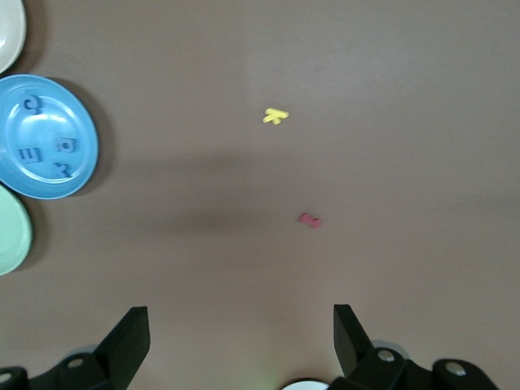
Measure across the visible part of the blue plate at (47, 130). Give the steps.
Physical size ≈ 19.4 cm
Opposite edges: (49, 80), (49, 198)
Size in pixels = 198 − 80 = 118 px
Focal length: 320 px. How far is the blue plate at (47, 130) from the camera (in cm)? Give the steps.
Depth = focal length × physical size / size in pixels = 320 × 19.4 / 118 = 52.6 cm
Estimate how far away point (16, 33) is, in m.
0.466
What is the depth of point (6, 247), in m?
0.577
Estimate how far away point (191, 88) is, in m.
0.495
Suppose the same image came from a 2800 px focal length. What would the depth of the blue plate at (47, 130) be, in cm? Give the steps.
Depth = focal length × physical size / size in pixels = 2800 × 19.4 / 118 = 460.3 cm
